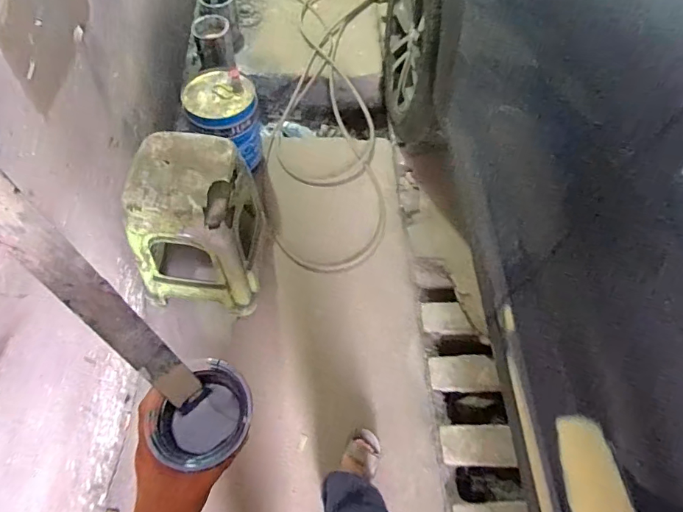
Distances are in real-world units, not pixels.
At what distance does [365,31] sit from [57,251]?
2.36 metres

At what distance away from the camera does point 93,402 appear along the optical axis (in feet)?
3.73

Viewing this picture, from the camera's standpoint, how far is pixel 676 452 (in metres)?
0.73

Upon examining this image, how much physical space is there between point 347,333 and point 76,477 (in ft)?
2.79

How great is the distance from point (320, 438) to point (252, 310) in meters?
0.47

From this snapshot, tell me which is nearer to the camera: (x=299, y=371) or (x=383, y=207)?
(x=299, y=371)

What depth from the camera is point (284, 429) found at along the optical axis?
1.34 metres

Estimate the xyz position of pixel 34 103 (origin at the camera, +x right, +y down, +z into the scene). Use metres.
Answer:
(-0.676, -0.336, 0.909)

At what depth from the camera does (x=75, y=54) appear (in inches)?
42.61

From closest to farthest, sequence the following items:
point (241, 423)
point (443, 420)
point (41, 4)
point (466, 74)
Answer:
point (241, 423)
point (41, 4)
point (466, 74)
point (443, 420)

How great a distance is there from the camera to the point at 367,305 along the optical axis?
150.9cm

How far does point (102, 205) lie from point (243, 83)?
69.8 centimetres

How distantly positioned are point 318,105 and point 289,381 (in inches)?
55.60

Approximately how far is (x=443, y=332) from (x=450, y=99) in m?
0.76

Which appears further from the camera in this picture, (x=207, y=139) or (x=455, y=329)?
(x=455, y=329)

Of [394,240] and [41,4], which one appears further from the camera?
[394,240]

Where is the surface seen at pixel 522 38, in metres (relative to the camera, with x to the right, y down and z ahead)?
(0.385, -0.467, 0.985)

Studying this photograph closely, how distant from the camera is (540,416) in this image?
84.4cm

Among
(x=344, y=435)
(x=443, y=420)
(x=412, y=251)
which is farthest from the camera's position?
(x=412, y=251)

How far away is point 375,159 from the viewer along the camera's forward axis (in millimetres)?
1930

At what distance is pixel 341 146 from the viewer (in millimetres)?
1937

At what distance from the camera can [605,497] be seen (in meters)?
0.66

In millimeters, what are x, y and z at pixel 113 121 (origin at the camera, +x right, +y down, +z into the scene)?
(-711, -421, 1311)
